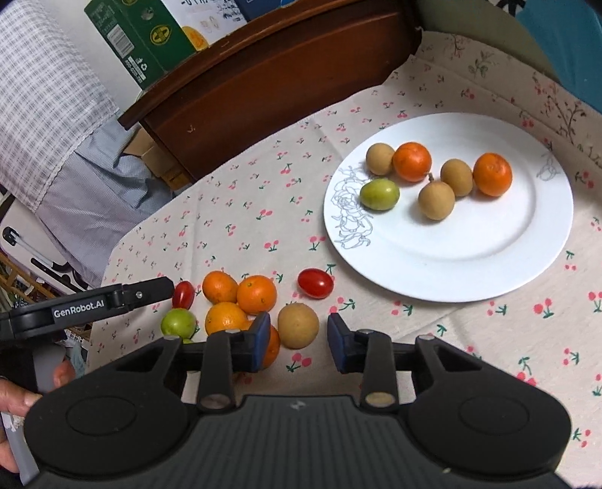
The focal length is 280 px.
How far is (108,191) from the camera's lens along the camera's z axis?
0.526m

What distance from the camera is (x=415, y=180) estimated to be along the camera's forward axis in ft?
0.661

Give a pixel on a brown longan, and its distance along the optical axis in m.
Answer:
(298, 325), 0.166 m

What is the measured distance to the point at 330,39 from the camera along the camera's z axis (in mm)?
295

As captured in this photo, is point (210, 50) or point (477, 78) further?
point (210, 50)

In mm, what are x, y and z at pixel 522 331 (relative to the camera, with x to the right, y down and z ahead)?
(125, 44, 115)

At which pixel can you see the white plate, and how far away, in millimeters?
(470, 256), 154 millimeters

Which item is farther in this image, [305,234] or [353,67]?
[353,67]

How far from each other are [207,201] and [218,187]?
24mm

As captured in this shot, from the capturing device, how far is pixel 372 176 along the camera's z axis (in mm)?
233

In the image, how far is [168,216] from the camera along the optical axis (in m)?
0.383

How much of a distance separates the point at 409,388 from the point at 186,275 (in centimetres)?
24.1

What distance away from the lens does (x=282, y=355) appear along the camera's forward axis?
7.12 inches

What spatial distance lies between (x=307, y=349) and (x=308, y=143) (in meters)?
0.245

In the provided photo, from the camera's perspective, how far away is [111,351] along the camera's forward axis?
272 mm

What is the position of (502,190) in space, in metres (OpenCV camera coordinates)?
(0.142, -0.044, 0.154)

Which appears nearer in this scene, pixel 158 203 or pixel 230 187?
pixel 230 187

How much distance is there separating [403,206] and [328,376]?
13.5cm

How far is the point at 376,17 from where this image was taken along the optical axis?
10.41 inches
